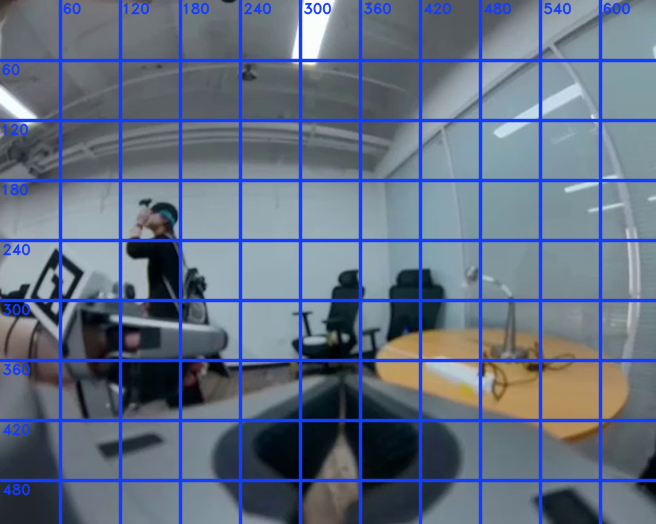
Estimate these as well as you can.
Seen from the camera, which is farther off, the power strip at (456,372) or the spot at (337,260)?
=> the spot at (337,260)
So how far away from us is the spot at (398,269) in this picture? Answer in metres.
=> 2.27 m
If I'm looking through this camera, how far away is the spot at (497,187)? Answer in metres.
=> 1.05 m
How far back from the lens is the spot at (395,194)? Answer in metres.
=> 2.30 m
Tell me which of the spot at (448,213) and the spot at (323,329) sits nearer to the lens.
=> the spot at (448,213)
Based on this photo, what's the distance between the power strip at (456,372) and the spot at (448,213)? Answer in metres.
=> 1.40 m
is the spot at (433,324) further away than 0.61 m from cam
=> yes
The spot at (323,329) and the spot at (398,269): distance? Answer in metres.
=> 1.18 m
